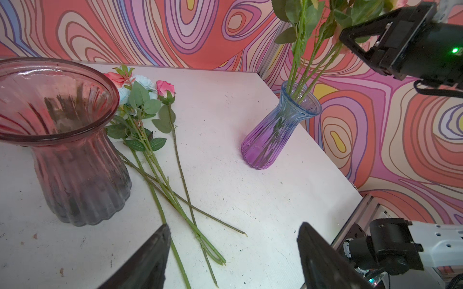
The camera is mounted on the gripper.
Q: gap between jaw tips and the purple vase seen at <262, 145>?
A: 33.3 centimetres.
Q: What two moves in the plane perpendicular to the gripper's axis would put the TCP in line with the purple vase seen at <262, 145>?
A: Right 8.1 centimetres; down 10.5 centimetres.
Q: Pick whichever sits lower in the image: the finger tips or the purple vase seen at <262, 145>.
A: The finger tips.
